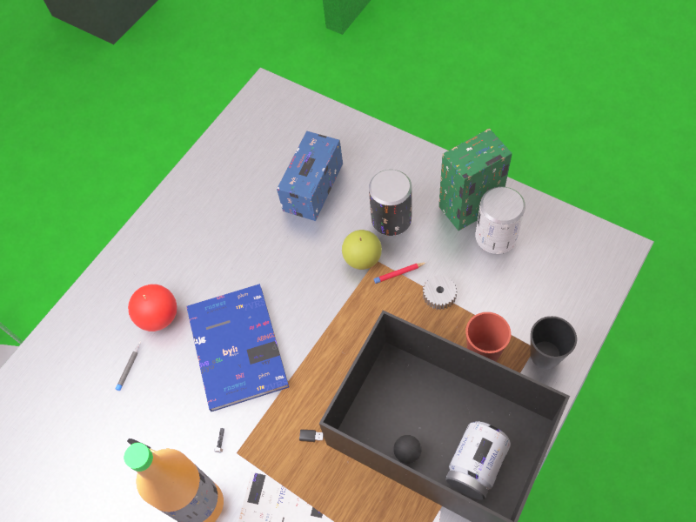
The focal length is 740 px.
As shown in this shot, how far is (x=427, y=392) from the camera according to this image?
118.6cm

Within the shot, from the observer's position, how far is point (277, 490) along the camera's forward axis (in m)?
1.134

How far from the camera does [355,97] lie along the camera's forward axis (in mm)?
2640

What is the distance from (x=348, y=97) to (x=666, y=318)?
1.296m

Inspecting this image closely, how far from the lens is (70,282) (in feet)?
7.730

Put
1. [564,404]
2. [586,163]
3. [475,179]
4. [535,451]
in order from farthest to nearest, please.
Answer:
[586,163] → [475,179] → [535,451] → [564,404]

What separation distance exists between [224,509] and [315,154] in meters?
0.626

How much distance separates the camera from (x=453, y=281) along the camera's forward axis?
4.131 feet

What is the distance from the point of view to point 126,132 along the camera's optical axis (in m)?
2.636

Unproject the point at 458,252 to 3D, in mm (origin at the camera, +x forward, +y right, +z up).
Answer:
(1309, 197, 15)

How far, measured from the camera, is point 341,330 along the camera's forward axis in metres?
1.253

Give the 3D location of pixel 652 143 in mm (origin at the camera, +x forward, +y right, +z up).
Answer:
(2454, 1016, 393)

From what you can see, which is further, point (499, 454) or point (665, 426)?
point (665, 426)

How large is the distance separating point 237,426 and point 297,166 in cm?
46.9

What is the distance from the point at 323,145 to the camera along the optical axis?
1349 millimetres

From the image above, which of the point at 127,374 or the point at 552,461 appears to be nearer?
the point at 127,374

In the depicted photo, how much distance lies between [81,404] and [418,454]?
562 millimetres
